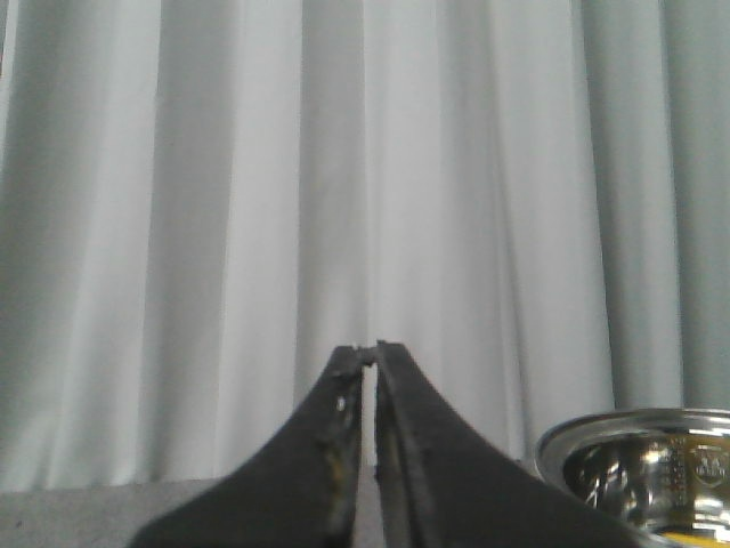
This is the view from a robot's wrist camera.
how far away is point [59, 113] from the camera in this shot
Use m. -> The camera is 0.697 m from point [59, 113].
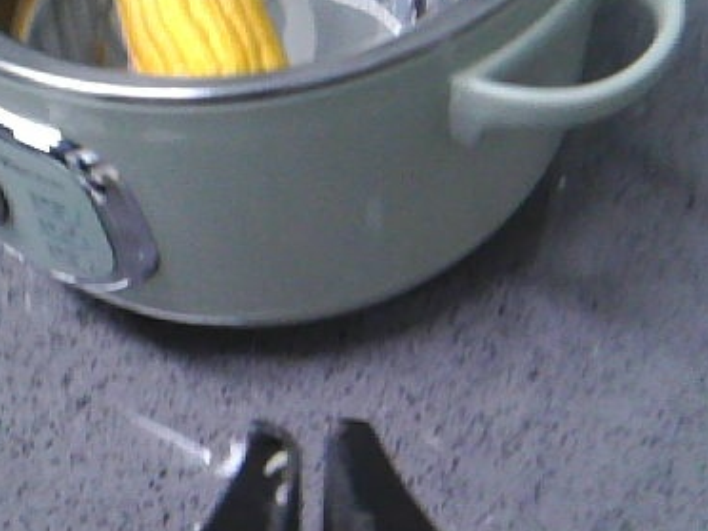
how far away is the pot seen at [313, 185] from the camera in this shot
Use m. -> The camera is 0.247 m from the pot seen at [313, 185].
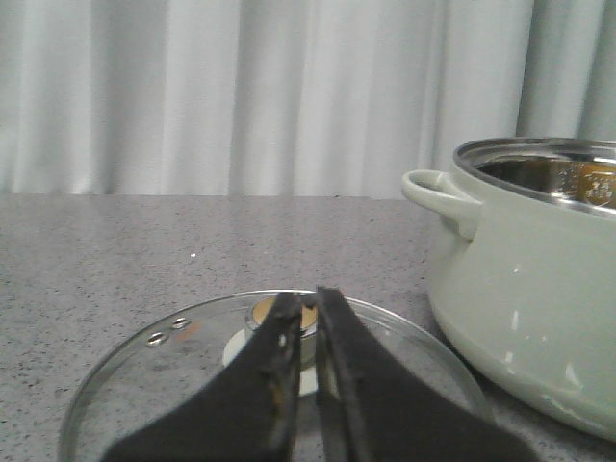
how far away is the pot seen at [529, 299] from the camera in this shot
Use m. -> The camera is 0.265 m from the pot seen at [529, 299].
